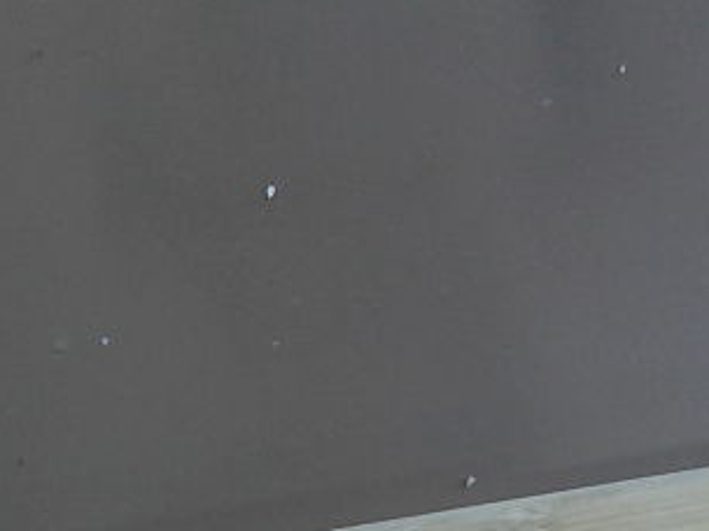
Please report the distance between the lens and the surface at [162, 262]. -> That's 34.7 centimeters.
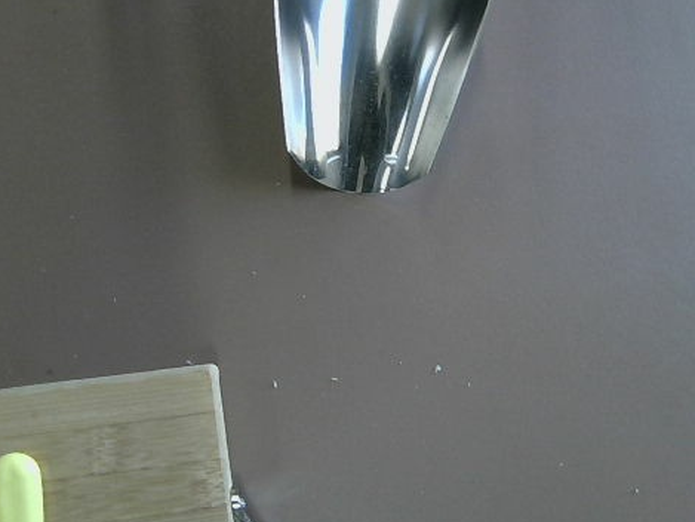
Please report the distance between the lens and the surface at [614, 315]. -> That's 34.4 centimeters.
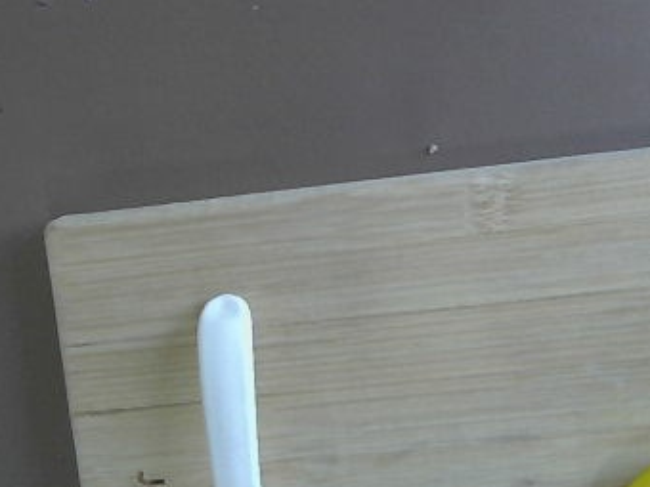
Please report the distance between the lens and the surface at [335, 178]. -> That's 29.4 centimeters.
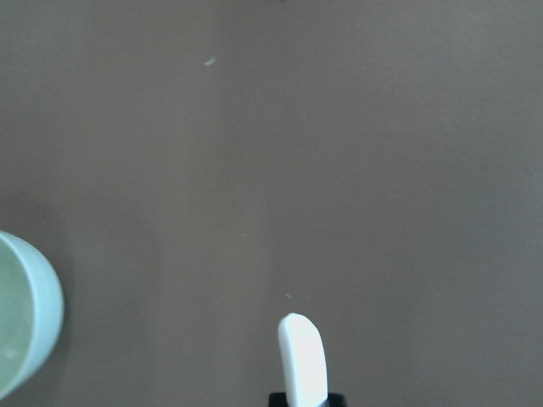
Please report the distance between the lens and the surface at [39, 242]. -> That's 34.3 centimeters.
